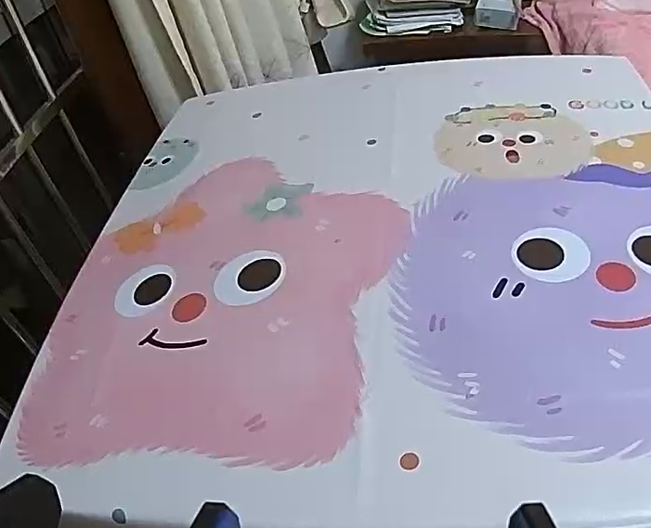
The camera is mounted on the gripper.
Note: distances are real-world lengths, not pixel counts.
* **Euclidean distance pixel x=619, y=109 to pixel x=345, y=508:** 55.5cm
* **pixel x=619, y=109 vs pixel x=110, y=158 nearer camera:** pixel x=619, y=109
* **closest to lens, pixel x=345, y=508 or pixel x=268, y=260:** pixel x=345, y=508
